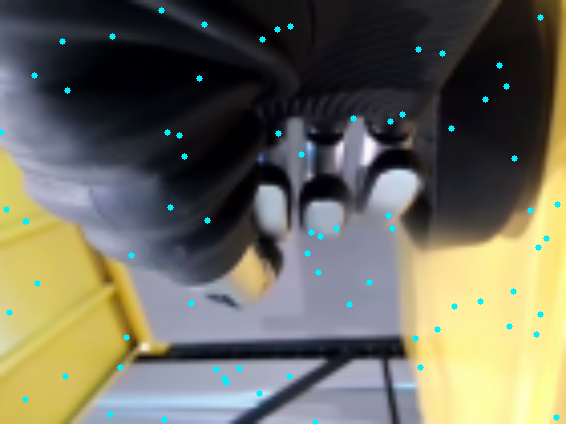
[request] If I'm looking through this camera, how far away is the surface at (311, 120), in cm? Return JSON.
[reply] {"estimate_cm": 9.8}
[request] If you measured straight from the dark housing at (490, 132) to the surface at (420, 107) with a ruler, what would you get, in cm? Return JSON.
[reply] {"estimate_cm": 7.4}
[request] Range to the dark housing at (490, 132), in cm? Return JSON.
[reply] {"estimate_cm": 14.0}
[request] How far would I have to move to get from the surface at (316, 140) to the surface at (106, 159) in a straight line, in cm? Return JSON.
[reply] {"estimate_cm": 8.4}
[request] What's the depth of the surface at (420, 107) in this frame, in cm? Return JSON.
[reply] {"estimate_cm": 9.0}
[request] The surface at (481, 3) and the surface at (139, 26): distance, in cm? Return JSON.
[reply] {"estimate_cm": 6.2}
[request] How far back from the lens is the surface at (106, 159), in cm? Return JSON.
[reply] {"estimate_cm": 4.7}
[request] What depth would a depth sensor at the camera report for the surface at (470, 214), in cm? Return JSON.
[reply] {"estimate_cm": 15.2}
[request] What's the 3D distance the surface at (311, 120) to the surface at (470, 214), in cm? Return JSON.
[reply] {"estimate_cm": 10.6}
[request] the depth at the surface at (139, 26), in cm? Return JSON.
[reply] {"estimate_cm": 3.9}
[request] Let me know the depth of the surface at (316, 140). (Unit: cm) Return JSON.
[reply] {"estimate_cm": 11.7}
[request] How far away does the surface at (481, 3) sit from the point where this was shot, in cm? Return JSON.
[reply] {"estimate_cm": 5.9}
